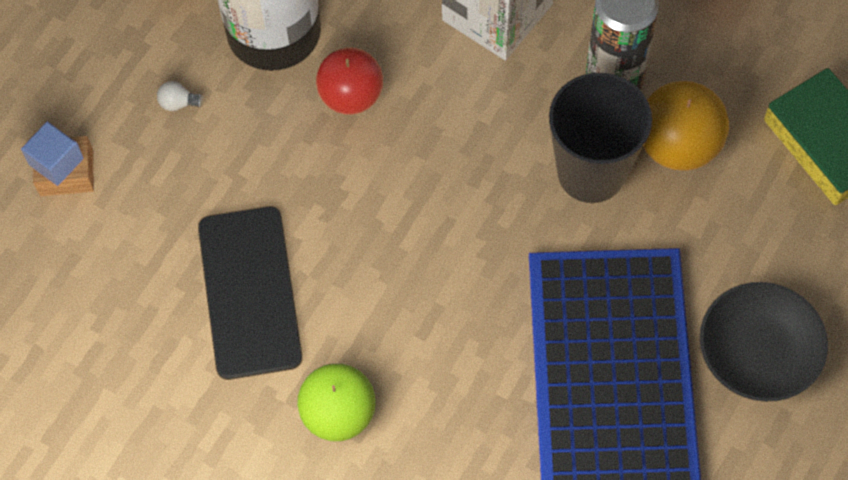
How far from the camera would you say the phone at (249, 293) is?
1.52 metres.
What distance is the sponge at (816, 130) from the camera at?
1.55 metres.
Depth to the bowl at (763, 341), please.
1.50 metres.
Where along the depth axis is the point at (841, 16), counting from the camera?
1.63 metres.
